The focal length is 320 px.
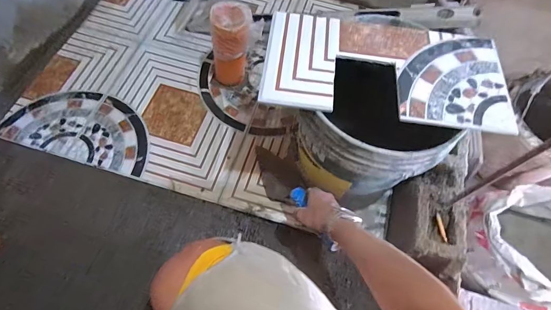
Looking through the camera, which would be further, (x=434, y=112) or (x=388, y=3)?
(x=388, y=3)

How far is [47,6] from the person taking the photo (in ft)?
3.09

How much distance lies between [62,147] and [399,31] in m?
0.85

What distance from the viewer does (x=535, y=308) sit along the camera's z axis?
2.219 ft

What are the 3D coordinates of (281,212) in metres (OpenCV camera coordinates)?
(0.015, 0.137, 0.753)

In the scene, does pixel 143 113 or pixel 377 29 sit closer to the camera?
pixel 377 29

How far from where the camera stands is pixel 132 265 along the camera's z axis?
2.420ft

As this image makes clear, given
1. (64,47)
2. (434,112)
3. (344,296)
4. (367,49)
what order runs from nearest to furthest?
(434,112), (367,49), (344,296), (64,47)

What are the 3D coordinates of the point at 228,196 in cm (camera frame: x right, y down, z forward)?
(-11.4, 10.0, 76.9)

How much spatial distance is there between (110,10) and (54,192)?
60.3 centimetres

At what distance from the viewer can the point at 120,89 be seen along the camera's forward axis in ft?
2.99

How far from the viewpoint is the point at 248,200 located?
765 millimetres

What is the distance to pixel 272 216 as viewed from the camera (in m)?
0.75

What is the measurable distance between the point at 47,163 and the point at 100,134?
0.18 metres

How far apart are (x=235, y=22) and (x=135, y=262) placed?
60.6 centimetres

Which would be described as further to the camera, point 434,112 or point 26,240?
point 26,240

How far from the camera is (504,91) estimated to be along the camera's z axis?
0.50 meters

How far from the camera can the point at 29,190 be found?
2.930ft

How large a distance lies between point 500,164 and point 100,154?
3.871 ft

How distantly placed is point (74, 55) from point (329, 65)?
33.57 inches

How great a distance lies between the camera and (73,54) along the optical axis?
0.98 meters

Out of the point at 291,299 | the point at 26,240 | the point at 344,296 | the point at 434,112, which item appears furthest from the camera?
the point at 26,240

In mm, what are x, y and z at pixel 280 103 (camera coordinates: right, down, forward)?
(8, -79, 481)
